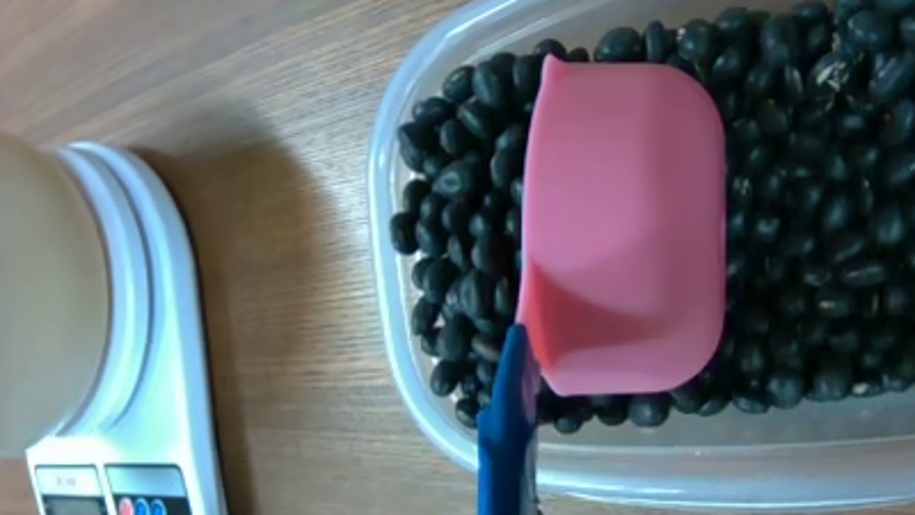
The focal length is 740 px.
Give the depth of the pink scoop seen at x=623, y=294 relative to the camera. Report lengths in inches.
5.4
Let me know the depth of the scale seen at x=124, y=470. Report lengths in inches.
14.0
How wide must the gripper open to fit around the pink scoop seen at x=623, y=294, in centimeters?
4.1
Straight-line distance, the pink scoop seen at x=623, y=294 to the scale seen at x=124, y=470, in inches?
12.3
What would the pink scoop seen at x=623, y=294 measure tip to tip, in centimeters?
6.4
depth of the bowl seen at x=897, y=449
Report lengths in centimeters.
13.7
